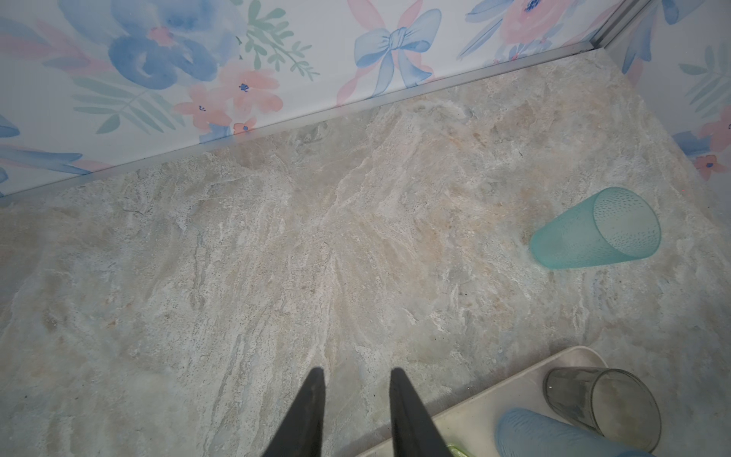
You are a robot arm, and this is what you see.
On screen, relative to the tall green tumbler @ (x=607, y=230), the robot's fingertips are lower.
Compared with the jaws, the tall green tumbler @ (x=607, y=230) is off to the right.
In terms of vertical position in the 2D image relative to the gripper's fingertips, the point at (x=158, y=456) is further down.
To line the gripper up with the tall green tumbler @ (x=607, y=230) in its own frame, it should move 27.6 cm right and 3.9 cm down.
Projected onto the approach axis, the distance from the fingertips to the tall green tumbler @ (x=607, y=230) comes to 19.3 cm.
